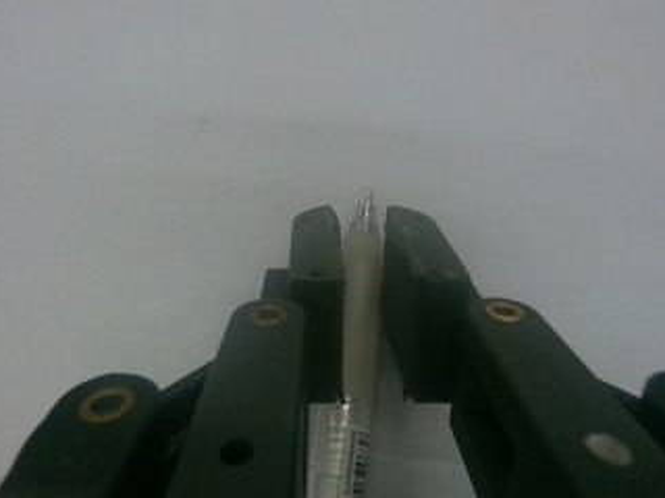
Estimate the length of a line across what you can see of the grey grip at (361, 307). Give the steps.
Physical size: about 3.7 cm
Edge pixels: (361, 233), (361, 401)
Apparent size = 401 - 233 = 168 px
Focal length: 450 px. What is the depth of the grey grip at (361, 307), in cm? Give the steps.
Depth = focal length * physical size / apparent size = 450 * 3.7 / 168 = 9.9 cm
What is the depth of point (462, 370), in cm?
7.5
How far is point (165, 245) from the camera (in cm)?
11.5
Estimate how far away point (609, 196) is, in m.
0.125
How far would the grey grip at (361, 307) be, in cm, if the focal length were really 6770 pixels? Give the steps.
Depth = focal length * physical size / apparent size = 6770 * 3.7 / 168 = 149.1 cm
